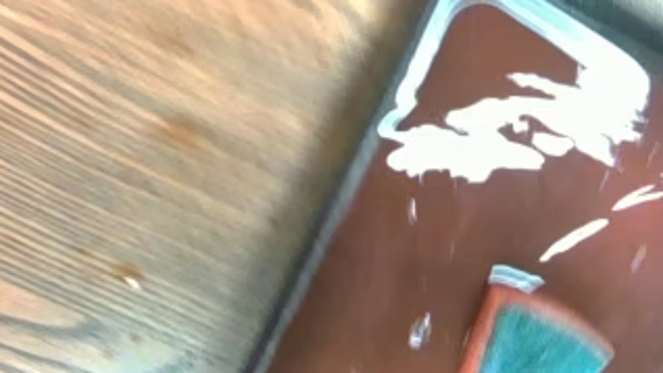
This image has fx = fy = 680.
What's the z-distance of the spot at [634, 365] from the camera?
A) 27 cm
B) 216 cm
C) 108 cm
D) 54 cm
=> A
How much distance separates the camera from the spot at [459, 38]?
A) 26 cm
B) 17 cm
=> A
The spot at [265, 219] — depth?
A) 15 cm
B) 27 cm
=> B
